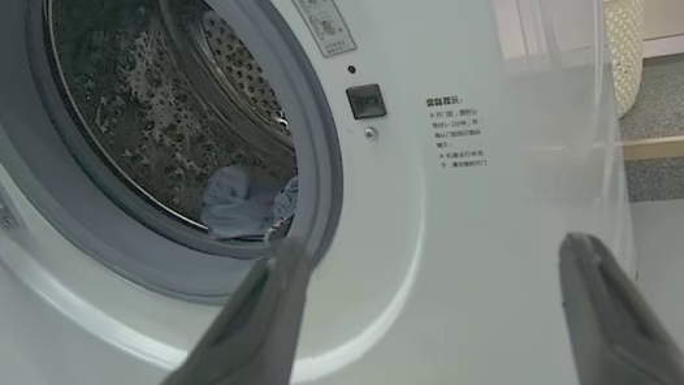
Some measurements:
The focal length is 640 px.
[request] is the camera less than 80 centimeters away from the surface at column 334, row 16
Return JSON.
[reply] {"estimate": true}
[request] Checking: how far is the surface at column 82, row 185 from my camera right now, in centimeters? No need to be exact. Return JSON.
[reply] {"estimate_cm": 64}
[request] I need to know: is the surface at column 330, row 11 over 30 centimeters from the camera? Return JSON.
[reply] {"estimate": true}
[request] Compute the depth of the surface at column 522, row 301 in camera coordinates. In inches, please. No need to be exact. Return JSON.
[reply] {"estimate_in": 17}
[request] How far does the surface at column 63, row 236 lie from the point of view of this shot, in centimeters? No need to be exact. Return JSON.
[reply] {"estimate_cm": 63}
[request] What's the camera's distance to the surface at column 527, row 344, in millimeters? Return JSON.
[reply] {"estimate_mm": 447}
